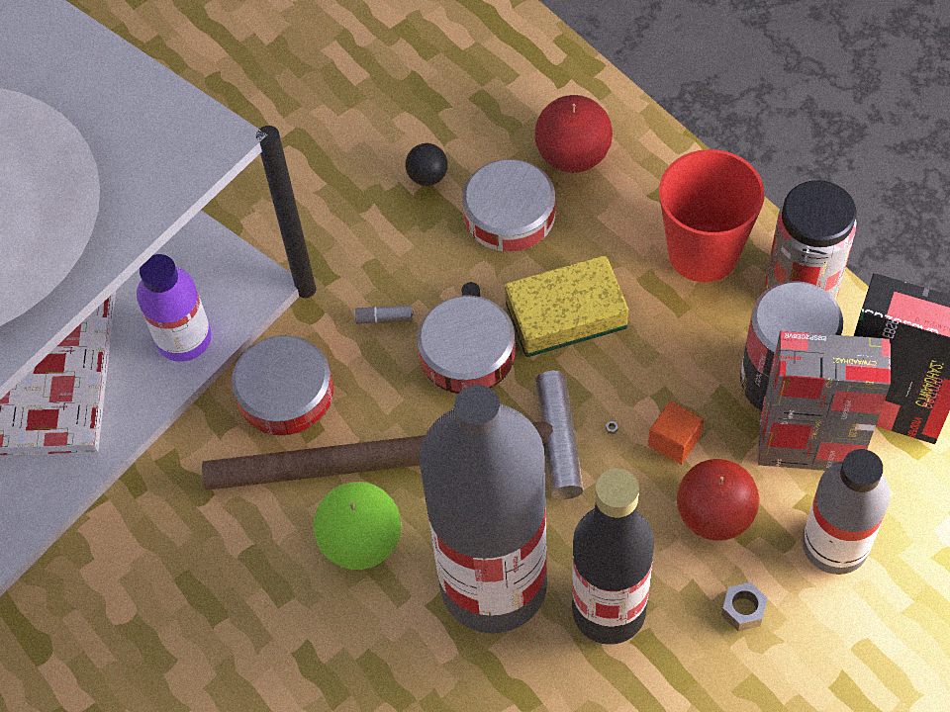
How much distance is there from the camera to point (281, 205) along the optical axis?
139.7 cm

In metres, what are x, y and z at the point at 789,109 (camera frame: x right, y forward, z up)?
(0.458, 2.449, 0.360)

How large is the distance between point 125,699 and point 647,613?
425 millimetres

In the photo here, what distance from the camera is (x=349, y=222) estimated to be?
156.4 centimetres

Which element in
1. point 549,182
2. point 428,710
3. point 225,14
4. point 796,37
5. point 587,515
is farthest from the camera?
point 796,37

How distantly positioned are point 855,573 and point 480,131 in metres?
0.551

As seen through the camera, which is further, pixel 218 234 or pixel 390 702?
pixel 218 234

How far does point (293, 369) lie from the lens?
1448mm

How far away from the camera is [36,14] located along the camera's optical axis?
4.599 ft

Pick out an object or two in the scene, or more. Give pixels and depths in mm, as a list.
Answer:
- can [466, 343]: 1453 mm
- bottle [172, 310]: 1414 mm

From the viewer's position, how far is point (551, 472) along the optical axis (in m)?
1.405

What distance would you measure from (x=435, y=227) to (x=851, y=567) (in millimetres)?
488

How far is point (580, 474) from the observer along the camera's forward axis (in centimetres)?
140.7

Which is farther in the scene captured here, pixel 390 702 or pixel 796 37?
pixel 796 37

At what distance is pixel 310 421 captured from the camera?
56.95 inches

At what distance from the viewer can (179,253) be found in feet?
5.053

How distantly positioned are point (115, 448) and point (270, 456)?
0.138 m

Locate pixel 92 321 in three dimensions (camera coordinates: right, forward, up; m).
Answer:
(-0.339, 1.489, 0.030)
